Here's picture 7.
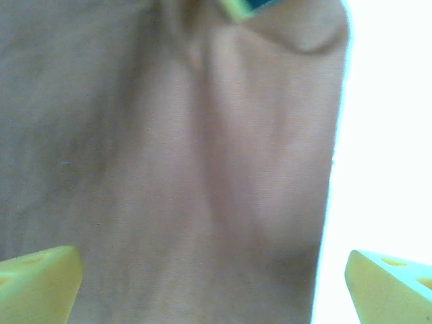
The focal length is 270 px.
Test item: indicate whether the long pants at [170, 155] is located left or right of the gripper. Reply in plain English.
The long pants at [170, 155]? left.

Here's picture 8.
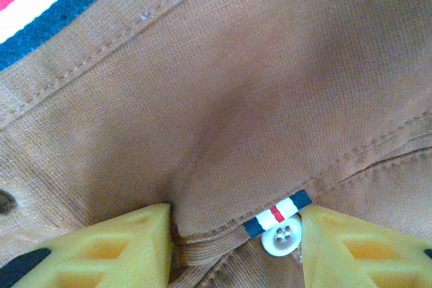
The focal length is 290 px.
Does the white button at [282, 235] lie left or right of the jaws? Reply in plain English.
I'd say right.

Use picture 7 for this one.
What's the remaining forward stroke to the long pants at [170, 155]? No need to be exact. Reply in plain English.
About 5 centimetres along the axis.

